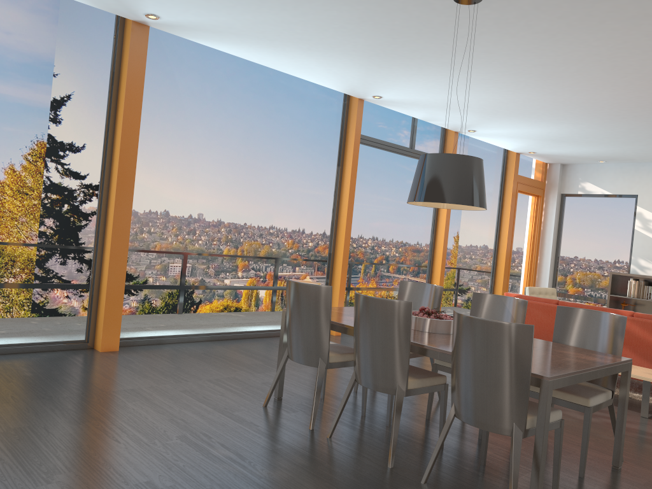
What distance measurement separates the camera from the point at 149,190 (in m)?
5.76

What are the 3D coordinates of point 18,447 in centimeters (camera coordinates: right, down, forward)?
(-166, 113, 306)

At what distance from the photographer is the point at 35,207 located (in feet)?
16.6

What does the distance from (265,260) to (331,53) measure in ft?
8.34

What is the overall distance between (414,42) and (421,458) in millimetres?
3591

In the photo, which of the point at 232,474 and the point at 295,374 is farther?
the point at 295,374

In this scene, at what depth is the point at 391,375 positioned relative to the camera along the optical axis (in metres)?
3.42

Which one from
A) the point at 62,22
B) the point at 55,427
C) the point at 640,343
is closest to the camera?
the point at 55,427

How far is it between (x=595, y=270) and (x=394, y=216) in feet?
15.3

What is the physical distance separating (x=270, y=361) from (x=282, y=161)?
2504 millimetres

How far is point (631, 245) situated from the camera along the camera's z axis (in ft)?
33.3

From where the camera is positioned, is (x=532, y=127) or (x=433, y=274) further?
(x=433, y=274)

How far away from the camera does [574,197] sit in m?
11.0

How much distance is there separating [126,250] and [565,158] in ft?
27.0

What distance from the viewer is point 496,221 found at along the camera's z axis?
34.0 ft

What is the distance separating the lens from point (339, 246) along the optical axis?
750 cm

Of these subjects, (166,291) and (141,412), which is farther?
(166,291)

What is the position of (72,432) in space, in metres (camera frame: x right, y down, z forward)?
(-1.50, 1.14, 3.34)

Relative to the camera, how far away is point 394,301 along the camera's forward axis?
11.0ft

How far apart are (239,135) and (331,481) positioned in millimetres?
4346

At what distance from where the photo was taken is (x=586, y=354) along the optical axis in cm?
360

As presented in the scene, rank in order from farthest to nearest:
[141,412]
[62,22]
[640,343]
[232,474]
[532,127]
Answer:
[532,127]
[640,343]
[62,22]
[141,412]
[232,474]

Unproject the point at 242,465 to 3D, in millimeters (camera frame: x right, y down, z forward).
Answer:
(-461, 1246, 3111)
